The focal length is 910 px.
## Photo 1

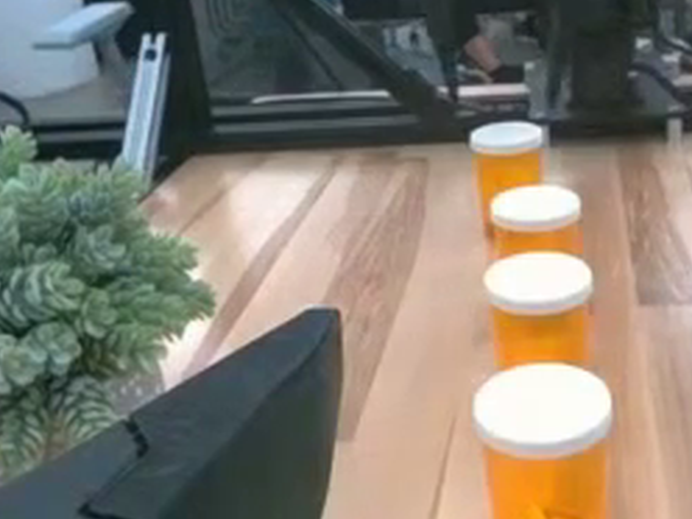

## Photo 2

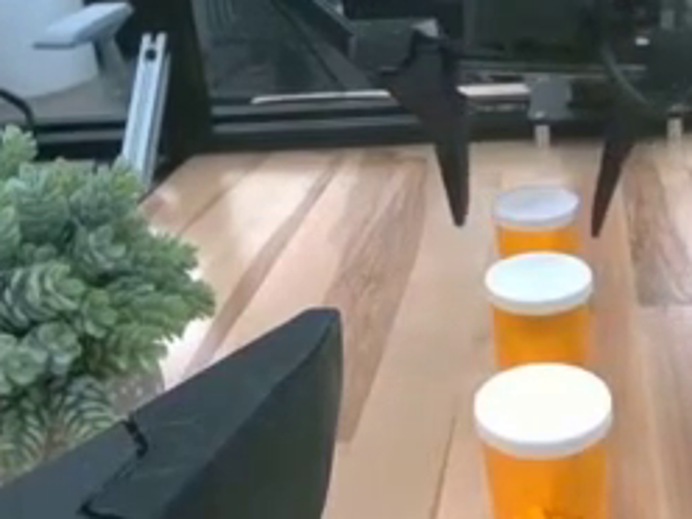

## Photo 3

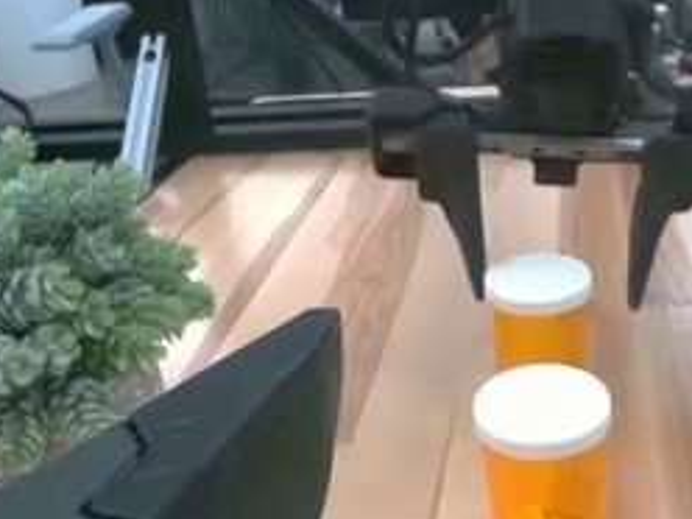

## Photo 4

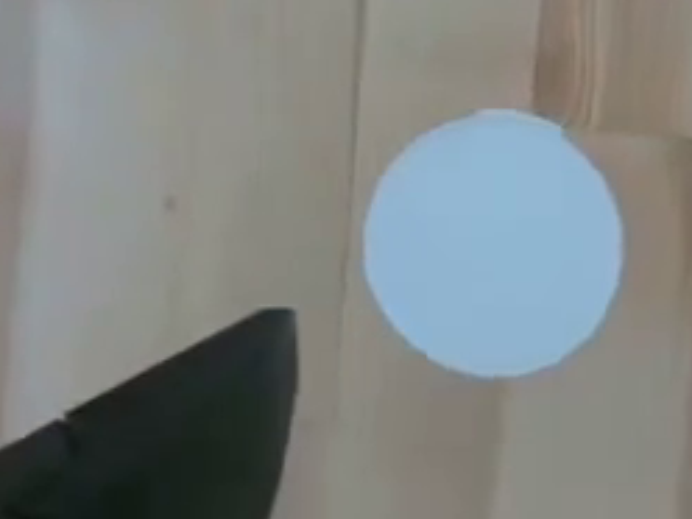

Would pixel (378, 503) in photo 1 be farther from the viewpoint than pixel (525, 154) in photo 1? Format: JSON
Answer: {"value": false}
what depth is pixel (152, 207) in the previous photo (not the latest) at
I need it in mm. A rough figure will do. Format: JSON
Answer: {"value_mm": 715}
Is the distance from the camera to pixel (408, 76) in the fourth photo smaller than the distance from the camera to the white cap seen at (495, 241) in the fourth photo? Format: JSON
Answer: {"value": false}
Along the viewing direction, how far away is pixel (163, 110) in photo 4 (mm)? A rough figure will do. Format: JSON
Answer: {"value_mm": 252}
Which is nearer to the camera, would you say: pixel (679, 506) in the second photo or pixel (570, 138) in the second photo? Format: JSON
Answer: {"value": "pixel (679, 506) in the second photo"}
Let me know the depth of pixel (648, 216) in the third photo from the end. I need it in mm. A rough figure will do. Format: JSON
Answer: {"value_mm": 575}
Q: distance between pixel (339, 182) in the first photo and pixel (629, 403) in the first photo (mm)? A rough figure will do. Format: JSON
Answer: {"value_mm": 351}
